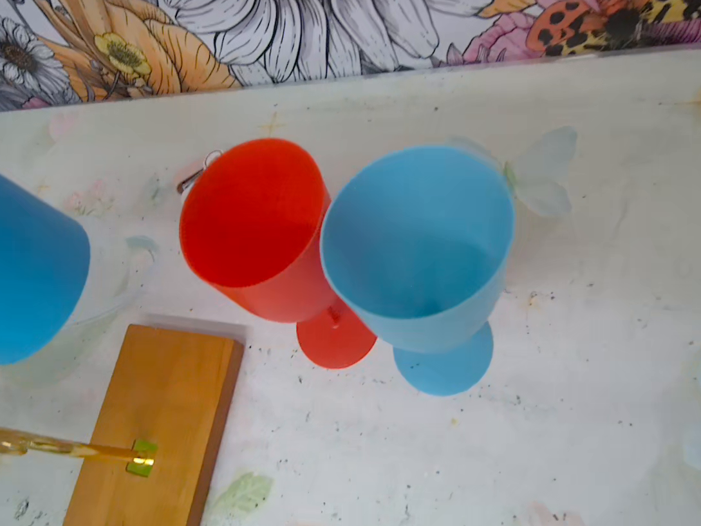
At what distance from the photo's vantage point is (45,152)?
58.5 centimetres

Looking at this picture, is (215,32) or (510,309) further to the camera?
(215,32)

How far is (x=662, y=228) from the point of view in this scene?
0.331 metres

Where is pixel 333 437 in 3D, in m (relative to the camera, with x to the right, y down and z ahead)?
(-0.014, 0.130, 0.326)

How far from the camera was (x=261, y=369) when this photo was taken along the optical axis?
366 millimetres

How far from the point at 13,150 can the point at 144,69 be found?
0.236 metres

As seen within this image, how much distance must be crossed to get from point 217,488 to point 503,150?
0.360 meters

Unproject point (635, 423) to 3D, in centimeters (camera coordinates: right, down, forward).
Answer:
(18.5, 9.9, 28.2)

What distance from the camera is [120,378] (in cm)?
37.8

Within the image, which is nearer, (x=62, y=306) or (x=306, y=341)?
(x=62, y=306)

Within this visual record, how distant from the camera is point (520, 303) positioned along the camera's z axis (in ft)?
1.095

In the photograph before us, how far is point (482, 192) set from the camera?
0.210m

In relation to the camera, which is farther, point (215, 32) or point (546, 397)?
point (215, 32)

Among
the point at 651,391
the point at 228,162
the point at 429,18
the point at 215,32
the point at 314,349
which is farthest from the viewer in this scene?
the point at 215,32

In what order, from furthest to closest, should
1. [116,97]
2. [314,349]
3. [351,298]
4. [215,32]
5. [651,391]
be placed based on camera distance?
[116,97]
[215,32]
[314,349]
[651,391]
[351,298]

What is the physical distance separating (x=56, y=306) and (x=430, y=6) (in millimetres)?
386

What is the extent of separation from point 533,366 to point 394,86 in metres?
0.288

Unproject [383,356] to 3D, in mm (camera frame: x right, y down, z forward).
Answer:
(26, 73, 343)

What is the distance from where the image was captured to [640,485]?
0.874 ft

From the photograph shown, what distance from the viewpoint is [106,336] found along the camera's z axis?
0.431 metres

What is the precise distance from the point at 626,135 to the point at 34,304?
420 mm

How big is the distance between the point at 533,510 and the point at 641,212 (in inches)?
8.61

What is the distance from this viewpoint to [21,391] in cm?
43.1
